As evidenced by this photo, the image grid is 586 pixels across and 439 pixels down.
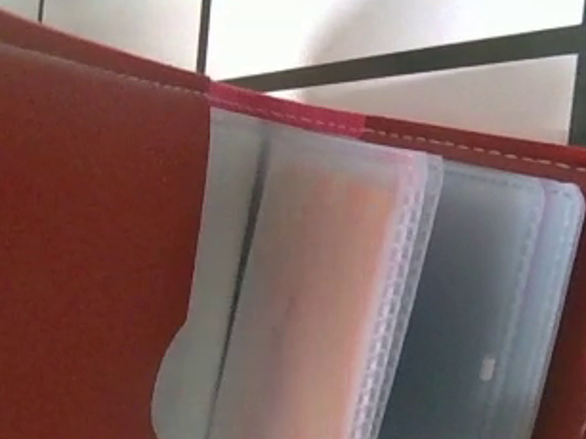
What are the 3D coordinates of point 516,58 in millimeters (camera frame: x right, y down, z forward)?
(33, -23, 109)

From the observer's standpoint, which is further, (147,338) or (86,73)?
(147,338)

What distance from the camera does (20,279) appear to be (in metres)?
0.09

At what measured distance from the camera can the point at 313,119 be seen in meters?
0.13

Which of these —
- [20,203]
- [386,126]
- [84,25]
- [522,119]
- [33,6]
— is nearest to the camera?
[20,203]

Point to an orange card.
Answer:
[302, 413]

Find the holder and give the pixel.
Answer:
(52, 317)

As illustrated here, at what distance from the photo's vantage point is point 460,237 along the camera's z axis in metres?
0.10

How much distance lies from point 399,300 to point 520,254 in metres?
0.02

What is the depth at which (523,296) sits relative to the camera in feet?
0.31

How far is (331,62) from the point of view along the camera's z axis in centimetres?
14.2

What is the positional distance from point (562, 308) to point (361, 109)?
0.06 meters

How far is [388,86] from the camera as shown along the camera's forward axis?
0.13 meters

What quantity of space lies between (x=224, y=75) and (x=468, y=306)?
3.56 inches

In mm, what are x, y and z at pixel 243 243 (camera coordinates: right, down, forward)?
(-8, 4, 126)

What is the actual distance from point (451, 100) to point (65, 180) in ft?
0.19

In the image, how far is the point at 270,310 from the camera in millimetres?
120

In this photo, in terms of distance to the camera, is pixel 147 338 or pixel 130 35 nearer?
pixel 147 338

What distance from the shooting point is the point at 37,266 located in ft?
0.30
